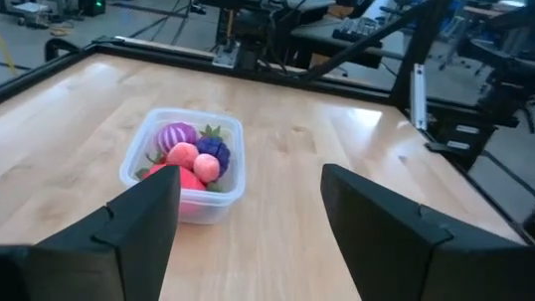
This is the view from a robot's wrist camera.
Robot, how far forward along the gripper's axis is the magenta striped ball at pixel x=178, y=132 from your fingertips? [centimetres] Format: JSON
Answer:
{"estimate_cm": 26.8}
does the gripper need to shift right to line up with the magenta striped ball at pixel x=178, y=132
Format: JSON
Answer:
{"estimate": false}
